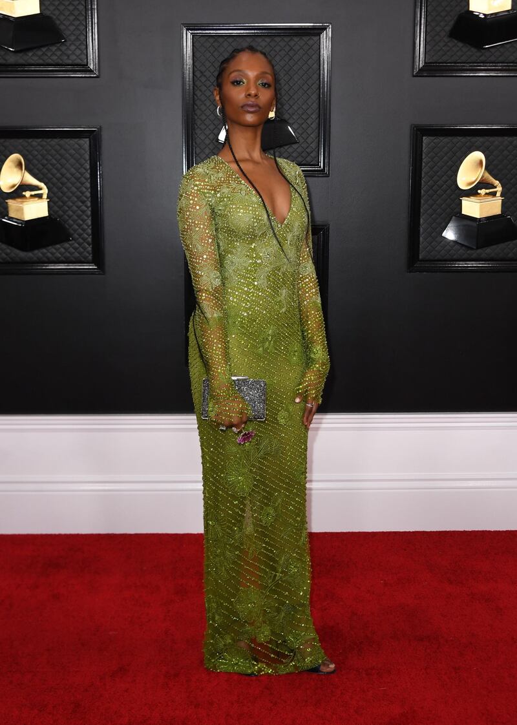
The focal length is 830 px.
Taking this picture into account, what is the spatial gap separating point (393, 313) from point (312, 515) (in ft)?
3.32

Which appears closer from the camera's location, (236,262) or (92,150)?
(236,262)

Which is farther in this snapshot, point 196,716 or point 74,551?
point 74,551

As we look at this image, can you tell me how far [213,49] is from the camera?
345 centimetres

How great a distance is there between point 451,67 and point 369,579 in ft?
7.17

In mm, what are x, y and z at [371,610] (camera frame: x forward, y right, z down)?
(3223, 437, 963)

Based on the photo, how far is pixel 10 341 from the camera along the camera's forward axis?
375cm

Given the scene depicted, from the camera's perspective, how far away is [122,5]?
3.45 m

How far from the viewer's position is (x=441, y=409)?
387 cm

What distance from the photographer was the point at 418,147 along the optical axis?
3.58m

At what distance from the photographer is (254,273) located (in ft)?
8.55

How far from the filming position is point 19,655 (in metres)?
2.92

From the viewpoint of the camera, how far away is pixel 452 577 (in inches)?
137

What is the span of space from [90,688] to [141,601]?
576mm

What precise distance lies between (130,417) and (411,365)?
1.31 metres

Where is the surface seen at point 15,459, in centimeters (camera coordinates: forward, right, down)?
(385, -113, 45)

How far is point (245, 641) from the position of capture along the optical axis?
9.30 feet

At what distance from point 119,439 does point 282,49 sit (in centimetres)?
185

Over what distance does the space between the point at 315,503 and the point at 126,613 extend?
107 centimetres

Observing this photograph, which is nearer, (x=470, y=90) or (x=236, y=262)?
(x=236, y=262)

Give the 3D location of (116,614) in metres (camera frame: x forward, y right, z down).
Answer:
(3.20, -0.55, 0.97)
